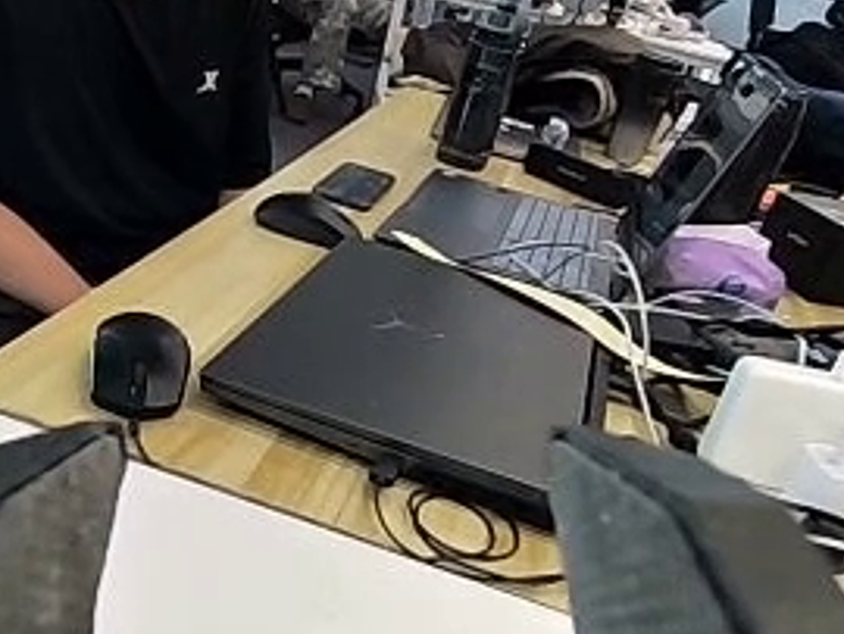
Scanning this image right to left, as in Arabic, would you reach the mouse after or before the centre?

after

If the laptop's image x-coordinate (increasing rightward) were mistakenly reported using the mouse's, would the value be too small or too large?

too small

